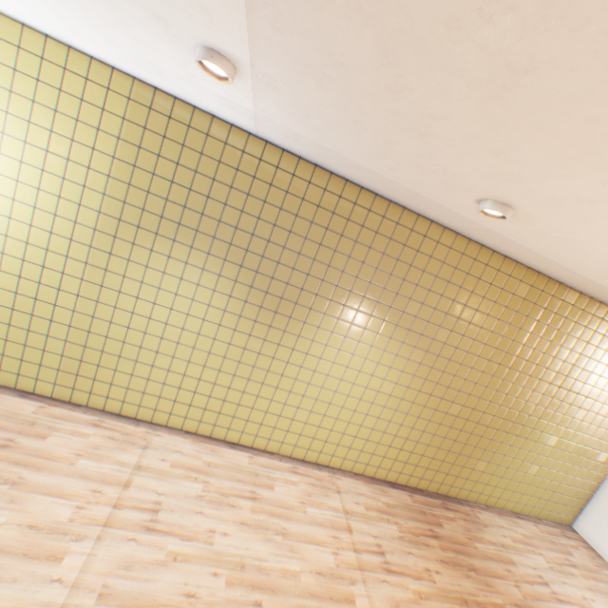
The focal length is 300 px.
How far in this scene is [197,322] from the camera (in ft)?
14.4

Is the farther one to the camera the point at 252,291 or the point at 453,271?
the point at 453,271

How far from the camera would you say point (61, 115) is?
11.6ft

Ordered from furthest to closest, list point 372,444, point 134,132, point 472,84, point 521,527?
point 521,527 → point 372,444 → point 134,132 → point 472,84

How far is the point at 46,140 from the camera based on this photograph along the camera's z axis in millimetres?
3576

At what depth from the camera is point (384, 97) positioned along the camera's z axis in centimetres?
183

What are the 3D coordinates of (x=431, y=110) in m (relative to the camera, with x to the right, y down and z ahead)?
(0.74, -1.12, 1.76)

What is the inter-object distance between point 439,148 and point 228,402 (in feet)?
14.1

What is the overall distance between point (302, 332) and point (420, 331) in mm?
1910

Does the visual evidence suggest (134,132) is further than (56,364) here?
No

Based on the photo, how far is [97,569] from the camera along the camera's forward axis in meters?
2.78

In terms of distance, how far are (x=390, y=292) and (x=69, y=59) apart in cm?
487

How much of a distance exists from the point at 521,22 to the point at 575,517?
9.37 m

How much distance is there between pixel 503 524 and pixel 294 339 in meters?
5.45

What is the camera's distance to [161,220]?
156 inches

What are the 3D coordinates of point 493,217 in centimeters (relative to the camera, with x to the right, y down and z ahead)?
(183, -84, 294)

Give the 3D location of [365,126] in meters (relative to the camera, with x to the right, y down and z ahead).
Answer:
(0.47, -1.35, 2.32)

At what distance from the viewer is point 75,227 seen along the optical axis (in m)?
3.86

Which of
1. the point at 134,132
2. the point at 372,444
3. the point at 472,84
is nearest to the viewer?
the point at 472,84

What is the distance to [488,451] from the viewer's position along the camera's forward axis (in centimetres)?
575

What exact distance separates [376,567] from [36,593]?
3.56 meters

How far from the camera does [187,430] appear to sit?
4816 millimetres

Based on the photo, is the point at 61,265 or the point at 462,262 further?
the point at 462,262
